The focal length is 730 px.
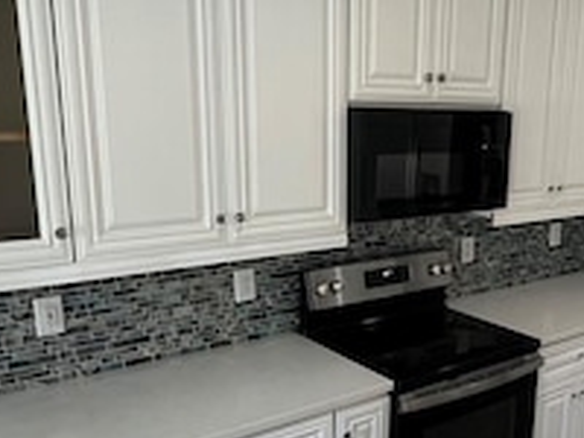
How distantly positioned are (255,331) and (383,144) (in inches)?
32.0

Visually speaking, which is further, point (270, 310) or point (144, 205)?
point (270, 310)

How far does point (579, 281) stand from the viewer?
3.51 m

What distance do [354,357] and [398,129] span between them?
81 cm

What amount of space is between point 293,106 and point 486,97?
0.83 m

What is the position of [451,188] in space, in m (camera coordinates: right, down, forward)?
(0.62, -0.11, 2.71)

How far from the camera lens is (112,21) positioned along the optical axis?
2.11 metres

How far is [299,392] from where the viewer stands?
7.40 feet

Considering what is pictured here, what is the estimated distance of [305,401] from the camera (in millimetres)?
2199

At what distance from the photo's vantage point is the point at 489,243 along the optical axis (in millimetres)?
3299

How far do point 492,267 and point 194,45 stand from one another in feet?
5.84

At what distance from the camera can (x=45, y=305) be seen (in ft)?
7.71

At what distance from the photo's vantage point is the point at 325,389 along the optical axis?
89.3 inches

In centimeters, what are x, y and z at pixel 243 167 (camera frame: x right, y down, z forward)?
(-11, -14, 233)

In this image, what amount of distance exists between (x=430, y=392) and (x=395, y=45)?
1.18 metres

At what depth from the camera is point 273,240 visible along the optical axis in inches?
94.4

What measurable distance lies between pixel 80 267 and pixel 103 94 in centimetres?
46

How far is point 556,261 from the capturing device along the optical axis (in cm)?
357

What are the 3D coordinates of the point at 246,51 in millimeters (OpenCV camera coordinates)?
(-97, -480, 2283)

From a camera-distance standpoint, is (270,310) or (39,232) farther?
(270,310)

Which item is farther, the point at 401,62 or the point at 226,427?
the point at 401,62
